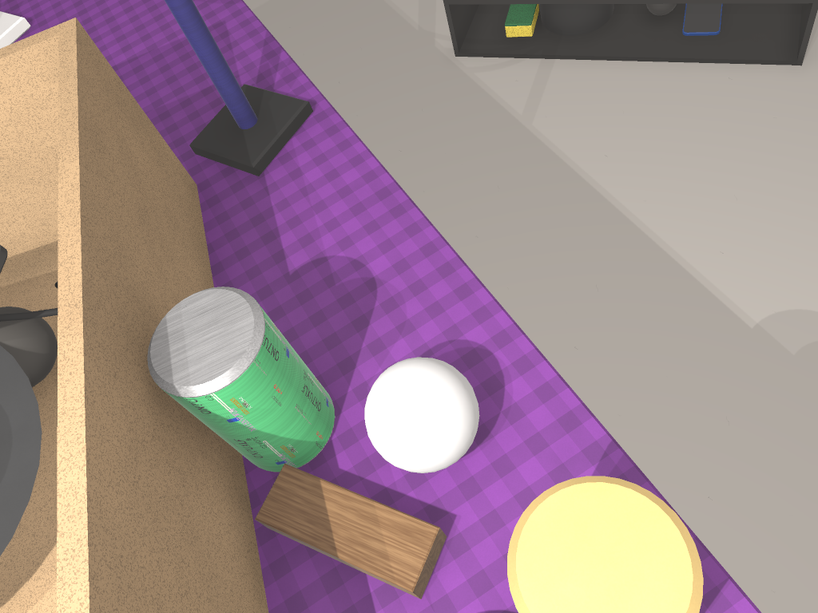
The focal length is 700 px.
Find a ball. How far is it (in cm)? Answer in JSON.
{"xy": [422, 415], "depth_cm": 37.3}
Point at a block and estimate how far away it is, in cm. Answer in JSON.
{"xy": [353, 529], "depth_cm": 39.1}
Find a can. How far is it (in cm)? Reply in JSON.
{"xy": [241, 378], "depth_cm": 34.9}
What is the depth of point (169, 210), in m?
0.508
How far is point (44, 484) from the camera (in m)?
0.478
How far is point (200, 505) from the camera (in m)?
0.365
